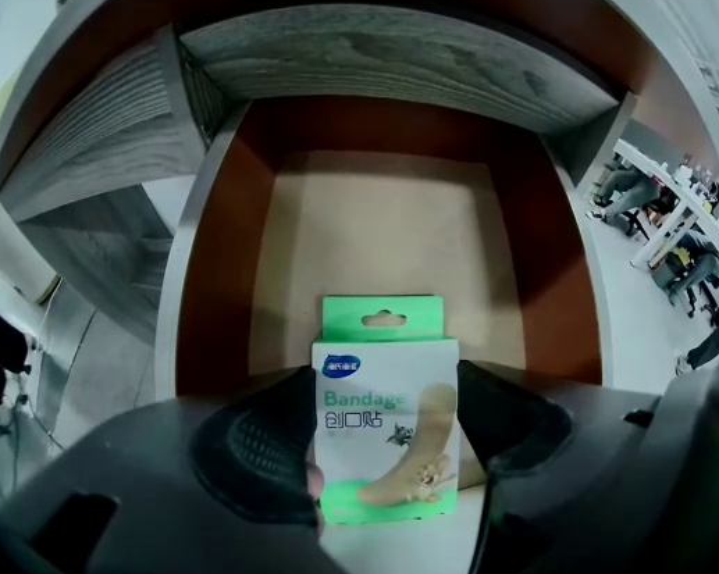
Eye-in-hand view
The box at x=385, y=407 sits three inches from the camera.
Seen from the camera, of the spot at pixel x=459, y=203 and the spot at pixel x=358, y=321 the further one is the spot at pixel x=459, y=203.
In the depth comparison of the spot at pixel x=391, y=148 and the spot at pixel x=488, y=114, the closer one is the spot at pixel x=488, y=114.
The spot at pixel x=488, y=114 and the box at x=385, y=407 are six inches apart.
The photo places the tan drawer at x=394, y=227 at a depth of five inches.
